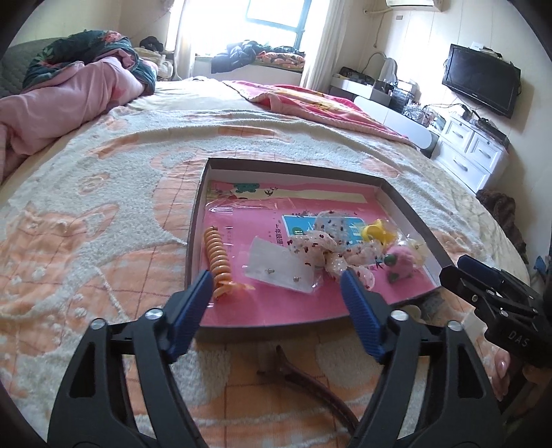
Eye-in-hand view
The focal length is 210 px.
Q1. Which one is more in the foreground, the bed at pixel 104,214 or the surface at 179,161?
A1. The bed at pixel 104,214 is closer to the camera.

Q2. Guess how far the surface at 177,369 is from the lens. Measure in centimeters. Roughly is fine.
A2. I'd estimate 11 cm.

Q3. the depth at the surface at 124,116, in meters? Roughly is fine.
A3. 0.48 m from the camera.

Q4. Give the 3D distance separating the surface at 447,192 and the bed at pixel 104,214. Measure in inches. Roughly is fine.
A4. I'd say 32 in.

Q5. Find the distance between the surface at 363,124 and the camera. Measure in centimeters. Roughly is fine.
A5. Maybe 77 cm.

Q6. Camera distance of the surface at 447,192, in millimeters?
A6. About 501 mm from the camera.

